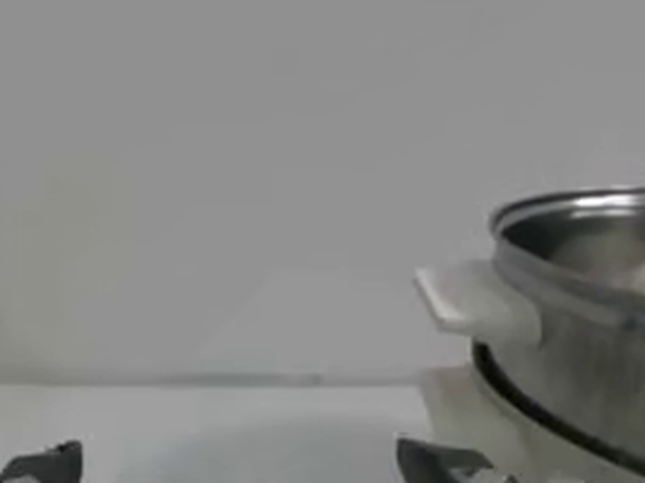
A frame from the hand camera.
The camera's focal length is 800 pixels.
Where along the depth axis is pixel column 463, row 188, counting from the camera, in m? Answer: 0.745 m
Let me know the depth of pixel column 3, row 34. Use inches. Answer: 26.6 in
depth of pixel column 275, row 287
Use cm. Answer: 75.2 cm
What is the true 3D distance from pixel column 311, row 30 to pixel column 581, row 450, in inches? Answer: 17.9 in
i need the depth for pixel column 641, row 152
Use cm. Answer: 75.2 cm
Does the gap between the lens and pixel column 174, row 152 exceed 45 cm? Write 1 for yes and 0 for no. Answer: 1
